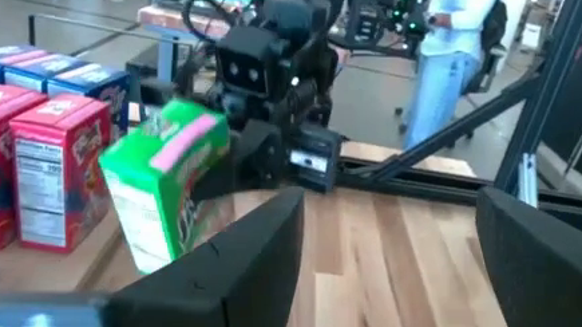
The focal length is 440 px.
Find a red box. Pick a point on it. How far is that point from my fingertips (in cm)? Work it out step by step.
Where the fingertips would meet: pixel (397, 209), depth ≈ 11.0 cm
Red box: pixel (62, 130), depth ≈ 33.5 cm
Ahead = object depth − fingertip depth = 33.5 − 11.0 = 22.5 cm
Right of the fingertips ≈ -24.1 cm
Down from the fingertips ≈ -2.1 cm
Distance = √(ahead² + right² + down²) = √(22.5² + (-24.1)² + (-2.1)²) = 33.0 cm
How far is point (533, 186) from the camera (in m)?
0.673
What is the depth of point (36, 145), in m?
0.337
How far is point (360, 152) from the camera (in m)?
0.800
